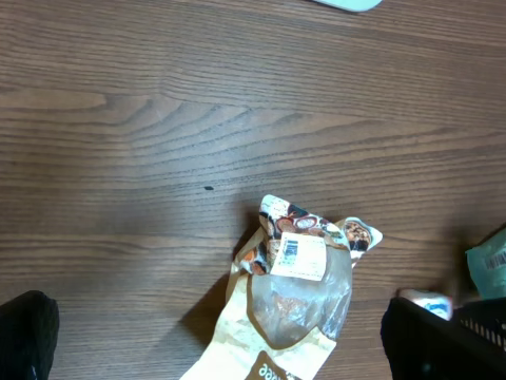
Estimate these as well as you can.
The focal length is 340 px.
The arm's lateral step to align the jaws with the teal packet is 31.1 cm right.
The camera is separated from the teal packet by 37.0 cm.
